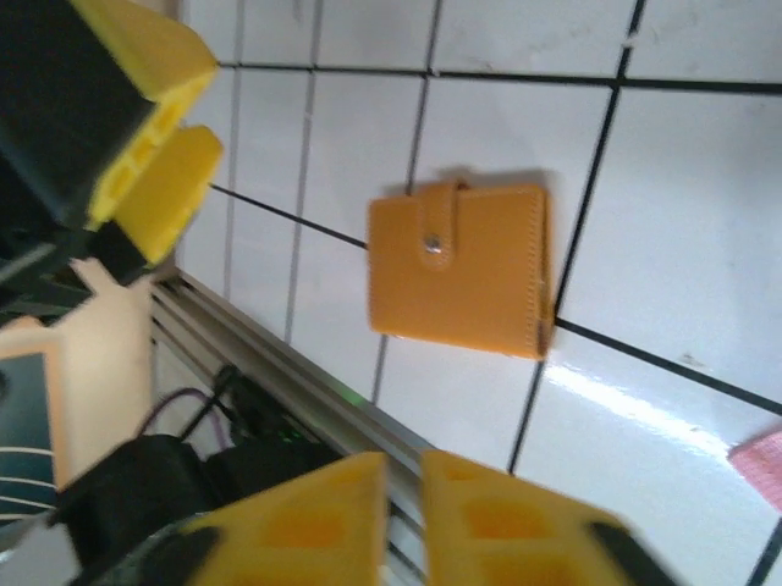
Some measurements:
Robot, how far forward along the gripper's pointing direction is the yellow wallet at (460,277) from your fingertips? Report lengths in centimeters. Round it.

Looks like 14 centimeters.

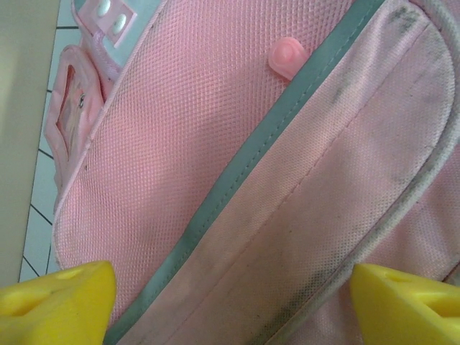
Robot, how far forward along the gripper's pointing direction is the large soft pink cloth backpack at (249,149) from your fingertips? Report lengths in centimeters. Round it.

Looks like 4 centimeters.

